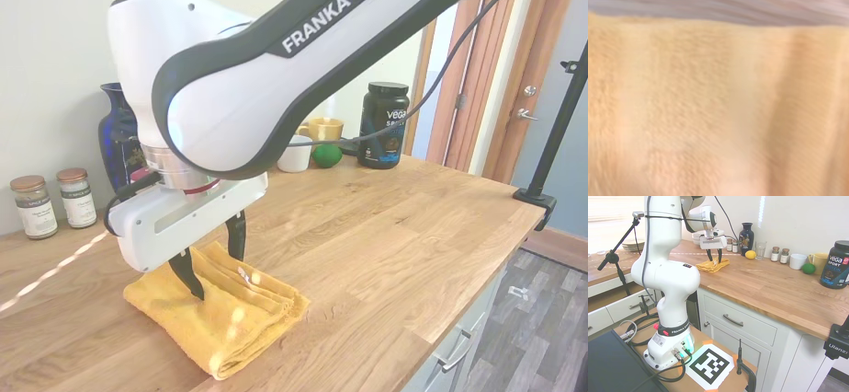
Please report the distance between the lens and pixel (725, 13).
Answer:
17.6 cm
In three-dimensional space, how far apart are pixel (725, 13) and pixel (828, 0)?
Answer:
5.4 cm
What's the camera's distance to pixel (621, 1)?
Answer:
16.9 cm
Report the depth value at pixel (639, 0).
Answer:
17.0 cm
